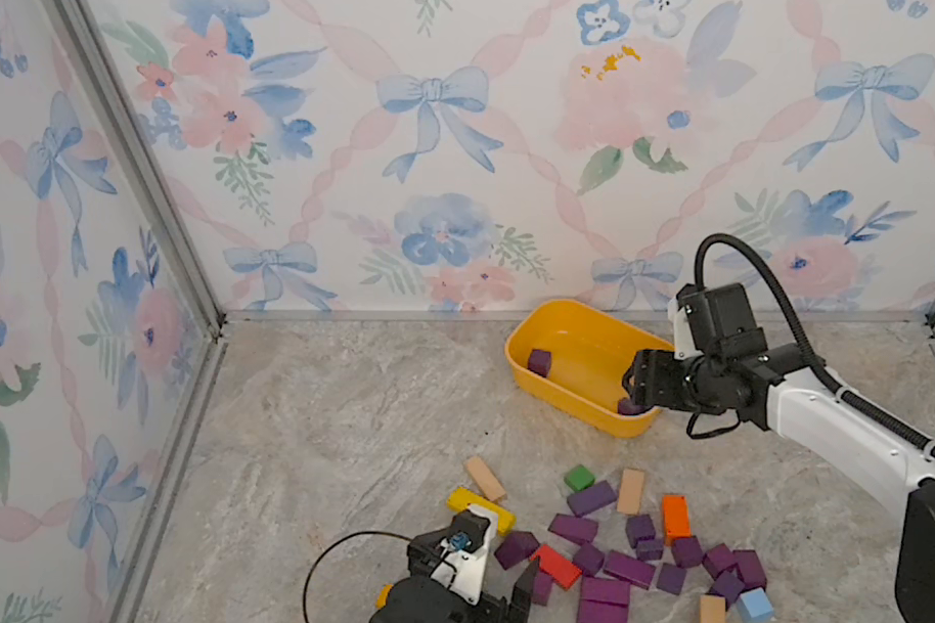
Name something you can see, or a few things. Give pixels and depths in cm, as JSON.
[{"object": "natural wood brick", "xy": [714, 610], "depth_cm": 90.4}, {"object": "natural wood brick", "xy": [488, 484], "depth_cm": 102.5}, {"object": "purple brick centre slanted", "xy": [621, 567], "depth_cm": 95.6}, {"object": "orange brick", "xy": [676, 512], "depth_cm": 99.5}, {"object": "purple large block", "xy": [606, 604], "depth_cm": 91.5}, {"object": "natural wood brick", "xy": [630, 491], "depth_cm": 102.4}]
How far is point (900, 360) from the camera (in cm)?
118.0
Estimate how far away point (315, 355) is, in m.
1.180
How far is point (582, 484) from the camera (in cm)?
102.5
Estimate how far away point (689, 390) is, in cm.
83.5
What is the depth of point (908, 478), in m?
0.556
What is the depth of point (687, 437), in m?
0.846
